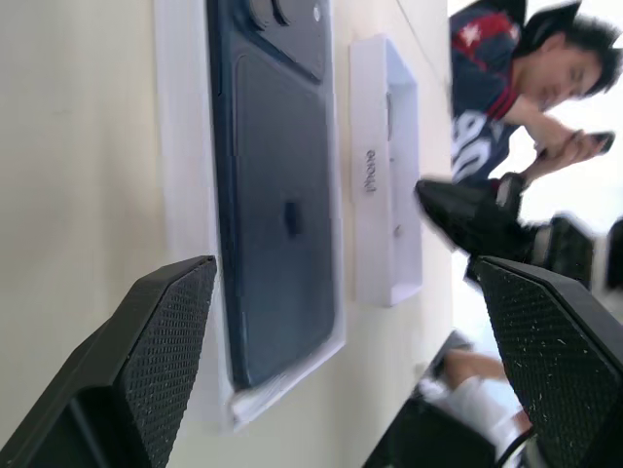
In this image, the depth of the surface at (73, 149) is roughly 104 mm.
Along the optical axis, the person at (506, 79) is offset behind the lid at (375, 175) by 633 mm.
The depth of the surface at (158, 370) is 67 mm.
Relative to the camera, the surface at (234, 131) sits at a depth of 129 mm.
